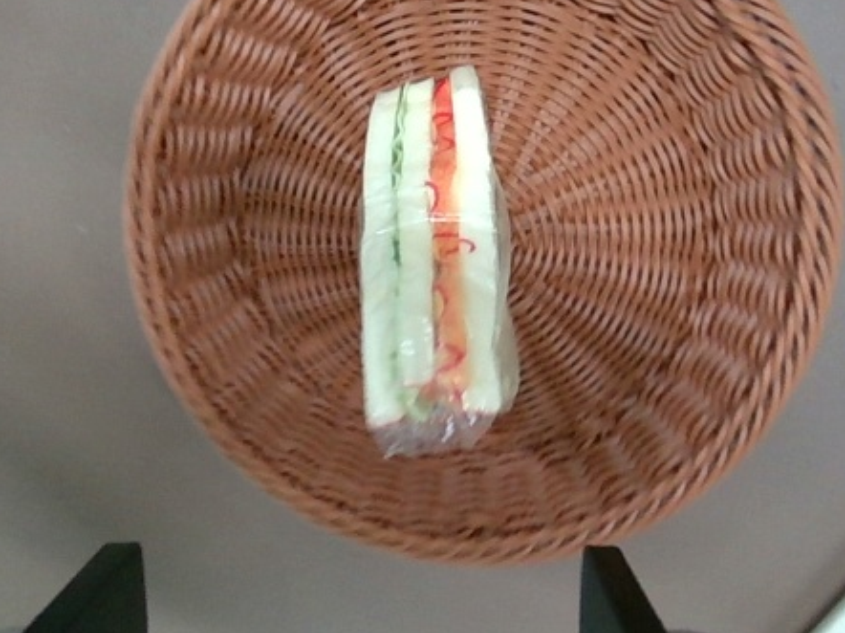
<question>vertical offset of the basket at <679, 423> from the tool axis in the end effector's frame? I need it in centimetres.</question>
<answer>down: 2.3</answer>
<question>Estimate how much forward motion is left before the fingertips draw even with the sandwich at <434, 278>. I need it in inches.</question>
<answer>4.3</answer>
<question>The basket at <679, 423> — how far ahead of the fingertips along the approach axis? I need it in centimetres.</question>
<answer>16.7</answer>
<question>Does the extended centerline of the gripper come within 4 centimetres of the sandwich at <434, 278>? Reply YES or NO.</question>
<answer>NO</answer>
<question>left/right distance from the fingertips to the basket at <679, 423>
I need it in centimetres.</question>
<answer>right: 12.8</answer>
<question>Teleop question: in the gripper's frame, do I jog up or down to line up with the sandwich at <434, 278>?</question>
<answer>up</answer>
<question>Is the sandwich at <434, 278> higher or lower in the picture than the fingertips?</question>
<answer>higher</answer>
